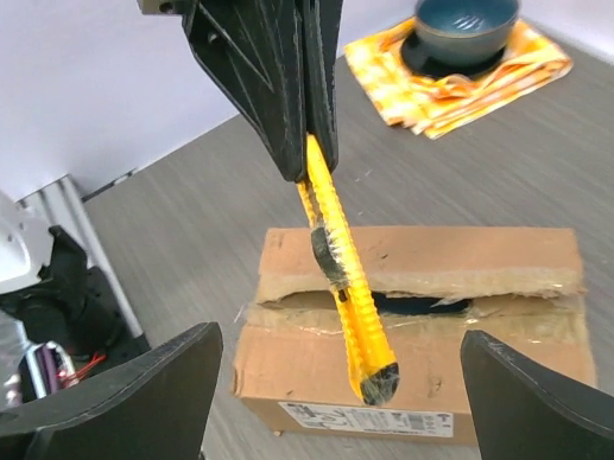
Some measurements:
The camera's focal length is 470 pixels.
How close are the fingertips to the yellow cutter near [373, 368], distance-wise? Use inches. 2.2 in
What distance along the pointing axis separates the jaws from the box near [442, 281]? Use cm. 15.4 cm
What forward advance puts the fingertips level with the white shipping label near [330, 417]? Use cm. 7.4 cm
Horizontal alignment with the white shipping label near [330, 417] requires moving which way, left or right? left
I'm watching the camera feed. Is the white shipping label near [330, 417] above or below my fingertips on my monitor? below
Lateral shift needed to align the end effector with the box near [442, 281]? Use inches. right by 3.0 in
